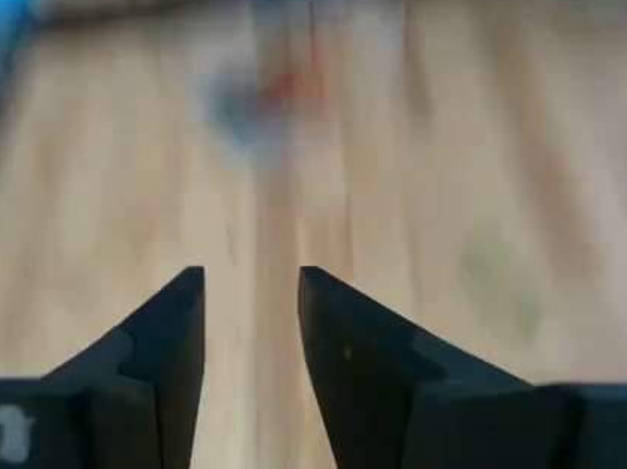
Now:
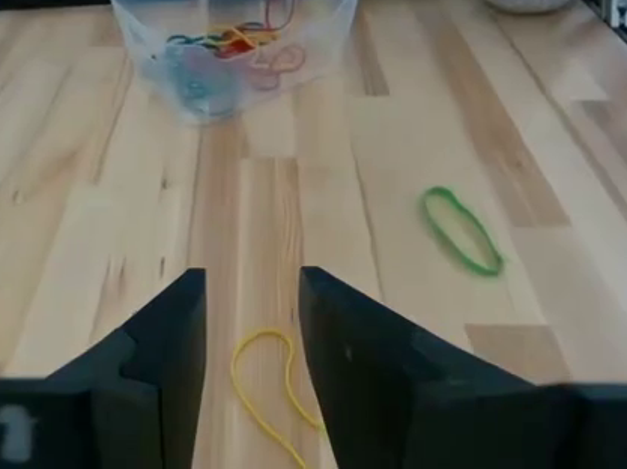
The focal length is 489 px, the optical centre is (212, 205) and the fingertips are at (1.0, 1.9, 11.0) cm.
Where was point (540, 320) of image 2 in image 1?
[568, 360]
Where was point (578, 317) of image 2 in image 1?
[605, 360]
